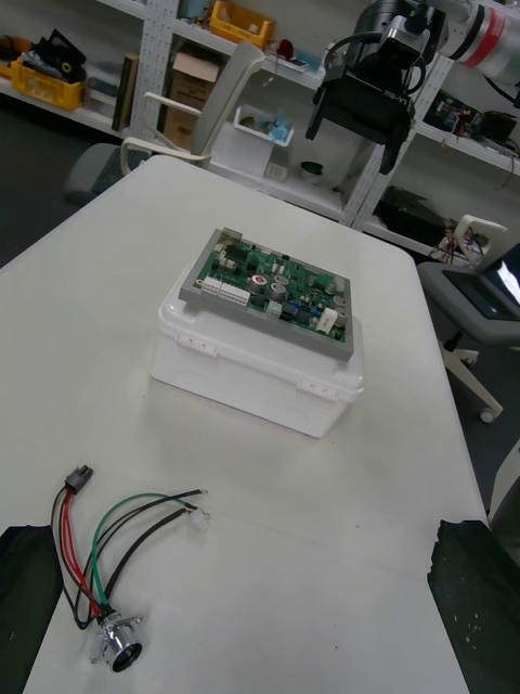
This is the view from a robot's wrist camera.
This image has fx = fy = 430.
**Distance of pixel (34, 414) from the lens? Give it in inches. Reply in plain English.**
17.5 inches.

**So how far away from us is the harness at (105, 614) in this picture? Give it in inches. Reply in plain English.**
About 12.9 inches from the camera.

**Estimate the true distance between the board at (276, 295) and the harness at (105, 614). Give it in inches. Reply in plain English.**
~13.1 inches

**What's the range from the camera to the board at (276, 295)? Give it in inches. Reply in plain English.**
The camera is 18.6 inches from the board at (276, 295).

**Tell me if pixel (193, 590) is farther away than pixel (257, 121). True or false?**
false

**Which is closer: pixel (310, 42), pixel (131, 667)? Reply in plain English.**
Pixel (131, 667) is nearer.

